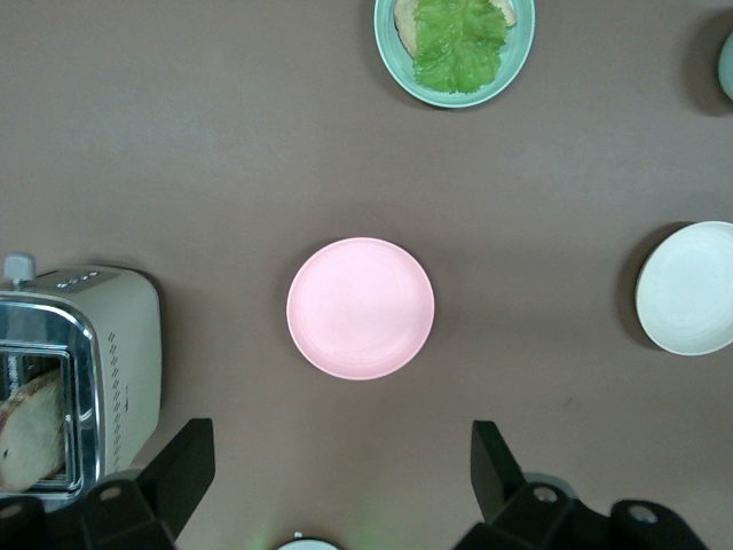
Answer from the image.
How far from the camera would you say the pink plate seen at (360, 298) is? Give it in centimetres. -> 61.5
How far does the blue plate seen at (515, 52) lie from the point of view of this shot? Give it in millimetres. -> 555
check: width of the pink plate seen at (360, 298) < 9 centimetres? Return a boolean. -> false
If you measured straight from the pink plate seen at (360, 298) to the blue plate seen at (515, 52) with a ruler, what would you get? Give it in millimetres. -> 374
